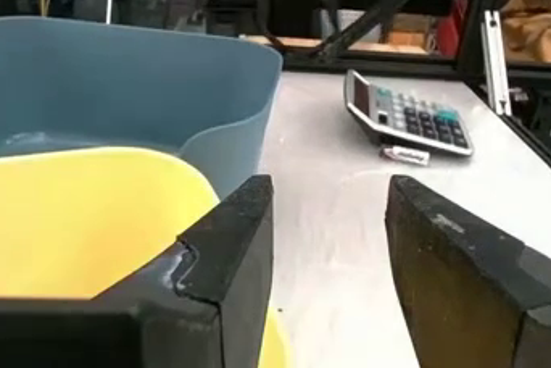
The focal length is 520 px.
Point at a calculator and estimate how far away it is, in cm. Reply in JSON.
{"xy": [410, 121], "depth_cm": 58.8}
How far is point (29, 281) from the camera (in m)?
0.280
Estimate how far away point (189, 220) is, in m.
0.259
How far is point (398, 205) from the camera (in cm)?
9.4
